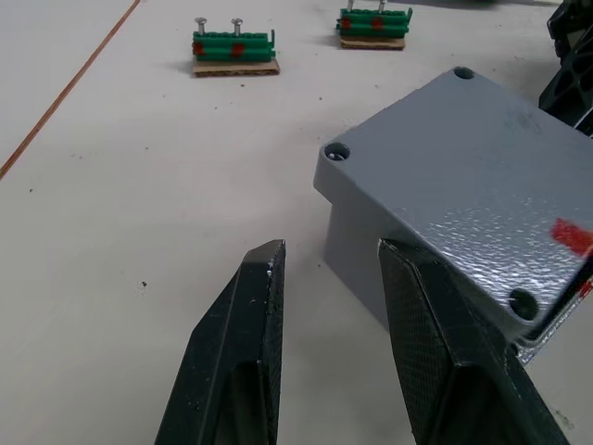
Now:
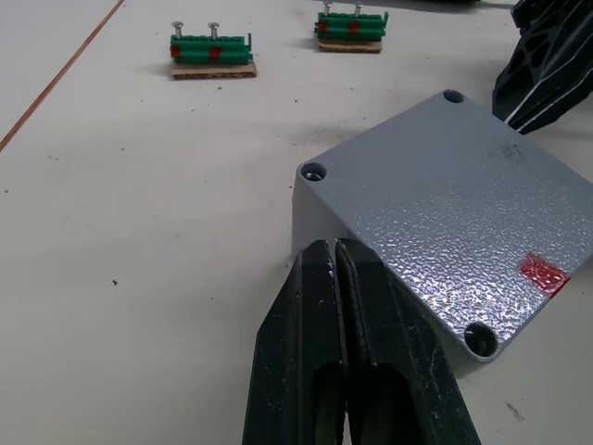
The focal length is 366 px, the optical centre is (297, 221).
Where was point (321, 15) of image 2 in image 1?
[343, 11]
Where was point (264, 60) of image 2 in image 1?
[286, 57]
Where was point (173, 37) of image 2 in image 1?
[196, 34]
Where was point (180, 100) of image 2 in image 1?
[203, 97]
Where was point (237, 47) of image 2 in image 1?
[260, 44]
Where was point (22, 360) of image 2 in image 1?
[52, 362]
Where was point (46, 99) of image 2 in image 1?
[68, 97]
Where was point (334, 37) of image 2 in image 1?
[357, 34]
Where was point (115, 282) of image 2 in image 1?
[144, 283]
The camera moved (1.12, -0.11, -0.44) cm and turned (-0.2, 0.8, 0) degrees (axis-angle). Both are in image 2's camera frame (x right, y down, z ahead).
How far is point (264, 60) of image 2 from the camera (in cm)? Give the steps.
Match in image 1: (286, 57)
Lens distortion: small
Corrected for the turn = (286, 57) rotated by (0.2, -0.8, 0) degrees = (281, 55)
Disparity in x = 281 - 264 = 17 px
Pixels from centre = 281 - 297 = -16 px
Depth = (focal length * move right - pixels from centre * move ahead) / disparity = (366 * 1.12 - (-16) * (-0.44)) / 17 = (409.92 - 7.04) / 17 = 402.88 / 17 = 23.7 cm
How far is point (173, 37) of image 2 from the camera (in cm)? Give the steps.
Match in image 1: (196, 34)
Lens distortion: small
Corrected for the turn = (196, 34) rotated by (0.2, -0.8, 0) degrees = (190, 32)
Disparity in x = 190 - 173 = 17 px
Pixels from centre = 190 - 297 = -107 px
Depth = (focal length * move right - pixels from centre * move ahead) / disparity = (366 * 1.12 - (-107) * (-0.44)) / 17 = (409.92 - 47.08) / 17 = 362.84 / 17 = 21.3 cm
